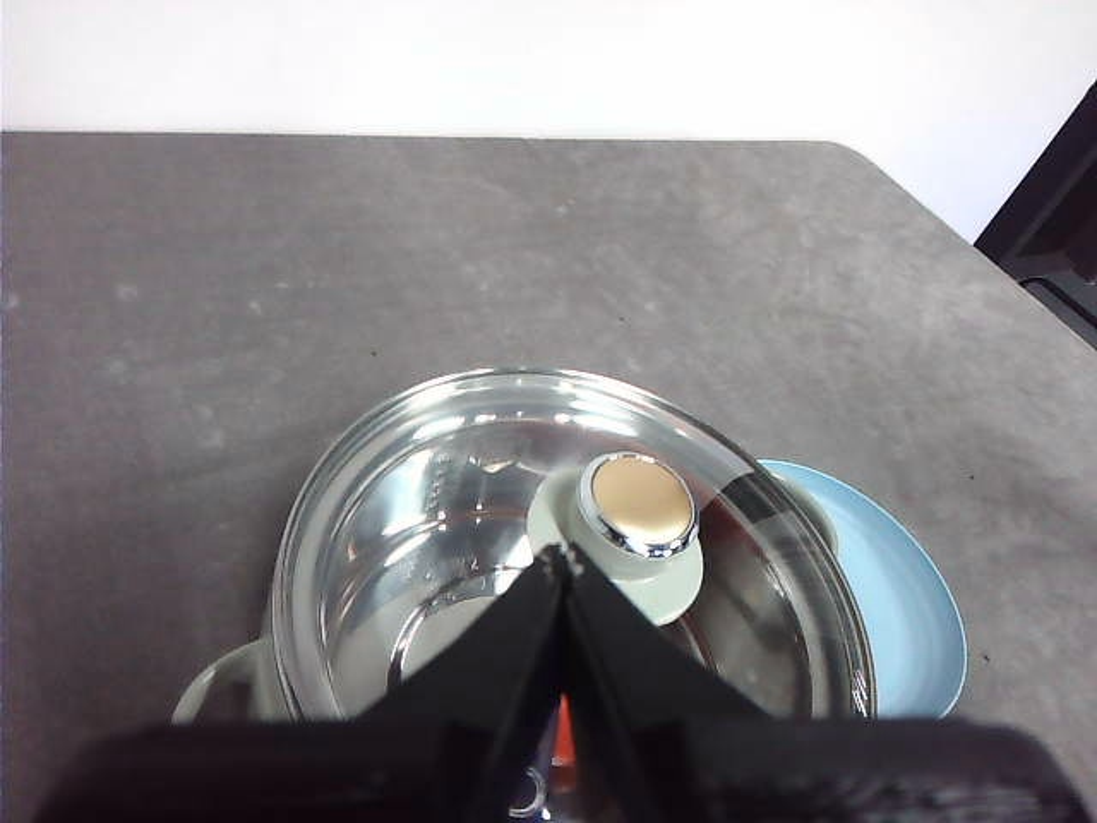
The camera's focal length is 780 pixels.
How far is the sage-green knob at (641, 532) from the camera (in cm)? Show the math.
True size ≈ 6.6 cm
Opposite edges: (549, 477), (702, 569)
Size in pixels = √((702 - 549)² + (569 - 477)²) = 179 px
Depth = focal length × true size / size in pixels = 780 × 6.6 / 179 = 28.8 cm
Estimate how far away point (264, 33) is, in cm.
64.6
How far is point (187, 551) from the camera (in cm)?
42.0
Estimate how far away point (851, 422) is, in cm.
66.8
